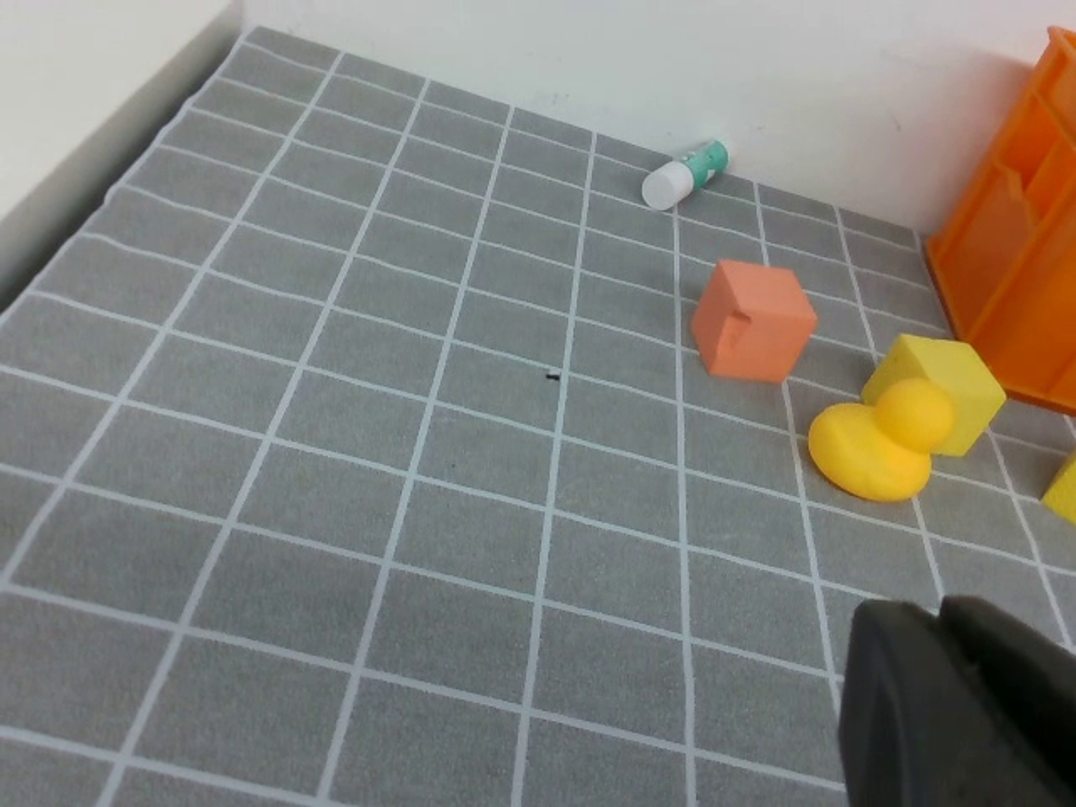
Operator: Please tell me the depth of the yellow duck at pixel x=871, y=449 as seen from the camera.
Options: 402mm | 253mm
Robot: 402mm
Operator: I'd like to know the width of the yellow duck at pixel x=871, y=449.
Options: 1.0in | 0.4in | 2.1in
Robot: 2.1in
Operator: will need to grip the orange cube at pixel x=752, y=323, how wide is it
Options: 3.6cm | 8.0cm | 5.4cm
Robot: 5.4cm
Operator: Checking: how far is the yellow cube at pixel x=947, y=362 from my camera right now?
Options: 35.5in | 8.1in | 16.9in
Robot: 16.9in
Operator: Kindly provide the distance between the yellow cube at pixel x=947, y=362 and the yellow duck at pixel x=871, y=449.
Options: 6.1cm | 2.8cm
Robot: 6.1cm
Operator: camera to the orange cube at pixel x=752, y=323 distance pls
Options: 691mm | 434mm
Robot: 434mm
